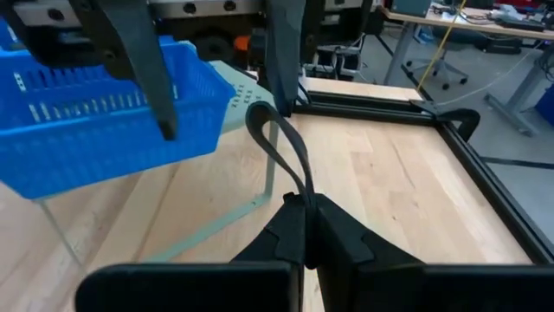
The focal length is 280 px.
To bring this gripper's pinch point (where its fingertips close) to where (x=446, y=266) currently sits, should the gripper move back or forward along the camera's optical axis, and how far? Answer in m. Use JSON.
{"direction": "back", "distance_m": 0.075}

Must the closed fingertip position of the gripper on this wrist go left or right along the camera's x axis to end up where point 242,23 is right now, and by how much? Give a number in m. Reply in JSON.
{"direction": "left", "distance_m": 0.030}

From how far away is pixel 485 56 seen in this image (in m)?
3.768

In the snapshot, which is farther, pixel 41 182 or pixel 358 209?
pixel 358 209

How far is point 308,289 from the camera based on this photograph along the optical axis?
30.3 centimetres

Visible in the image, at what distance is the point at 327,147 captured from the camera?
504 millimetres

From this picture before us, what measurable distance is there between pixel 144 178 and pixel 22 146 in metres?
0.265

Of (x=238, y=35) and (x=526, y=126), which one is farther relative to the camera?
(x=526, y=126)

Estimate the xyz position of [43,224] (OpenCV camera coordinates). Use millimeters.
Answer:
(-279, 79, 327)

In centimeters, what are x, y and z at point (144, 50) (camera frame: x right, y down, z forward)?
(-4.9, -4.0, 10.3)

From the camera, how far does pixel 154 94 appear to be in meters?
0.097

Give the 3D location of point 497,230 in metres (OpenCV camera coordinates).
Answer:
(0.311, 0.102, 0.392)

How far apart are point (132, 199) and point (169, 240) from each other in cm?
8.7

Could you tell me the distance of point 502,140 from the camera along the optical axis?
2216 mm

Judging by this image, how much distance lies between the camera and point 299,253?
0.202 feet

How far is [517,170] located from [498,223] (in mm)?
2059

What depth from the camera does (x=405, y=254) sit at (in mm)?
62

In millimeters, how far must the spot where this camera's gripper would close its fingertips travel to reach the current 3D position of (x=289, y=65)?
54

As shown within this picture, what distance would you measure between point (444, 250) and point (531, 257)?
4.43 inches

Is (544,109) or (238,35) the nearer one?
(238,35)

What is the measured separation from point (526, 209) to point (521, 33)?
3.795 ft

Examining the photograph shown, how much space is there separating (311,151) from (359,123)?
0.503 ft

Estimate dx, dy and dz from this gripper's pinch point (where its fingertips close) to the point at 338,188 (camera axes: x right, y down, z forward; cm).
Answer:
(8.1, 2.8, 31.8)

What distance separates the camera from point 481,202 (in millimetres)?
434

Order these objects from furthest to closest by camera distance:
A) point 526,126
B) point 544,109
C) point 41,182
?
point 544,109 → point 526,126 → point 41,182

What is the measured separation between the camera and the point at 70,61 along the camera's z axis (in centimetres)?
14.8

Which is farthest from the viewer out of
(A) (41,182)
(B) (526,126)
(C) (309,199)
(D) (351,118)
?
(B) (526,126)
